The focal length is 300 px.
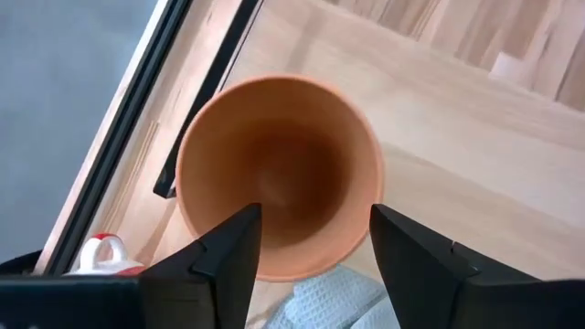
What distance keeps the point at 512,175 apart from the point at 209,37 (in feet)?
1.26

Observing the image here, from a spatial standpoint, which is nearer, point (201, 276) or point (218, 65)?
point (201, 276)

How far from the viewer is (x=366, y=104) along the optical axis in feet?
0.82

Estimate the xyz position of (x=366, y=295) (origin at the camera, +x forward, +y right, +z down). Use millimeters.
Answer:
(362, 89, 158)

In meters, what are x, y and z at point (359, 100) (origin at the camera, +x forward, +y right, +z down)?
(0.250, 0.055, -0.057)

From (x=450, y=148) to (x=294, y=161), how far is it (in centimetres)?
14.3

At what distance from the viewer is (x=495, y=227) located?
0.24 meters

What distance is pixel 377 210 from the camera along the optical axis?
9.7cm

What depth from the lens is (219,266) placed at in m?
0.06

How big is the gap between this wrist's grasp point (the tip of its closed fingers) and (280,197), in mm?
83

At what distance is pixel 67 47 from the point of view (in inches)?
49.05

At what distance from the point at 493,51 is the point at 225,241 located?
1.516 ft

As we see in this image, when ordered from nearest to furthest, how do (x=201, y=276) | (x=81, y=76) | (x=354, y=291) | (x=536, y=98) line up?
(x=201, y=276) < (x=536, y=98) < (x=354, y=291) < (x=81, y=76)

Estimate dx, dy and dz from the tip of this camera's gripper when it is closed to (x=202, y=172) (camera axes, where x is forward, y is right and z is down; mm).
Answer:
(30, -53, -17)

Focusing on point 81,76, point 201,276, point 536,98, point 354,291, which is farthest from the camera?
point 81,76

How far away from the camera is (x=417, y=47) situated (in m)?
0.25

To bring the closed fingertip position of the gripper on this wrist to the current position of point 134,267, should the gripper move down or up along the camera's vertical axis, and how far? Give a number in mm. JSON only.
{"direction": "down", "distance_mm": 96}

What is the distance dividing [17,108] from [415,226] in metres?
1.71

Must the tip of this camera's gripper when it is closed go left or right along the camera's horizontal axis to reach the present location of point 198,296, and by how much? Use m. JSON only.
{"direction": "left", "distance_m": 0.026}

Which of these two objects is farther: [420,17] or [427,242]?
[420,17]

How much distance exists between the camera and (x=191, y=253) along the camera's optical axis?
0.221 feet

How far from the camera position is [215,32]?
0.40m

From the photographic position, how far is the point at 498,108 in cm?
24.8

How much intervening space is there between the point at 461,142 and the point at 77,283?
0.893 feet

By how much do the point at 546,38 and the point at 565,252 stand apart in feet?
1.01

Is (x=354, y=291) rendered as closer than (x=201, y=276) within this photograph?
No

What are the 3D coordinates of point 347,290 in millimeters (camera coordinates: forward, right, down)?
(363, 66, 151)
